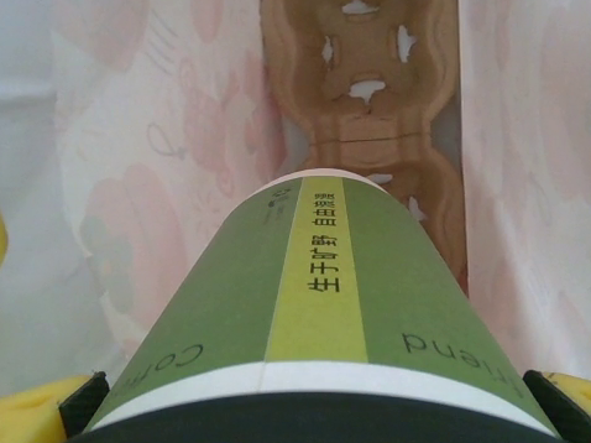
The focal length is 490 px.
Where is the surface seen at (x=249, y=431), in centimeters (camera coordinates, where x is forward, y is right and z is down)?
(5.1, -0.5, 2.2)

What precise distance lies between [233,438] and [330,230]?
0.172 feet

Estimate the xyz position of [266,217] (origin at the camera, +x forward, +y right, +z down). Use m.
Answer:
(0.110, -0.006, -0.001)

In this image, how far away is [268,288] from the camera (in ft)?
0.256

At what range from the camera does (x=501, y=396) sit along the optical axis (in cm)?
6.2

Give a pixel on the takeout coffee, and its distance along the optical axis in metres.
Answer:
(324, 326), 0.067 metres

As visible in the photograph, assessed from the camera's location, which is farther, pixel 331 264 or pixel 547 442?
pixel 331 264

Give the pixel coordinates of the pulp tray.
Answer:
[360,29]

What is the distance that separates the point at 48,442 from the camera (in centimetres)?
7.3

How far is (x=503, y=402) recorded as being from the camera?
61 millimetres

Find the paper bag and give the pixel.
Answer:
[102,165]

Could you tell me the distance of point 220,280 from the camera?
88mm

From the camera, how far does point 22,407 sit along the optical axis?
0.077 meters

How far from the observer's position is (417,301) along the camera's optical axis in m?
0.077

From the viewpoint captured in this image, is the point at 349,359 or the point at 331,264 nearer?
the point at 349,359

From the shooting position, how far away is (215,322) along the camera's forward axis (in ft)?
0.239

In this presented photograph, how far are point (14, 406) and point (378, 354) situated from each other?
0.191ft

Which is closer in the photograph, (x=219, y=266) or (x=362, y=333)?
(x=362, y=333)

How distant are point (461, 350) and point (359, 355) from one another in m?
0.017
